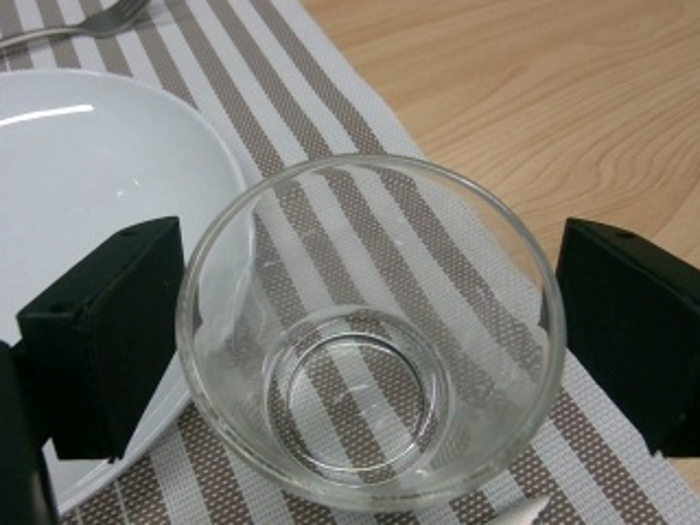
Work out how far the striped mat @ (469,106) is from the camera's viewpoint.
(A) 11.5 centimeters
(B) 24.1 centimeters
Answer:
B
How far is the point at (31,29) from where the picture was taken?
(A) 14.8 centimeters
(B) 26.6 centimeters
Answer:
B
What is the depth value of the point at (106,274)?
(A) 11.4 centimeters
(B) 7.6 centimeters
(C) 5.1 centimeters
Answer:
B
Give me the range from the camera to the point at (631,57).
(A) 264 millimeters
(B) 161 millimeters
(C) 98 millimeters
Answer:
A
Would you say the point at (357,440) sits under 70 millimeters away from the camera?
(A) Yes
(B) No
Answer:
B
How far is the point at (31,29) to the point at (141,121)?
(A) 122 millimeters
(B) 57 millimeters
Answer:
A
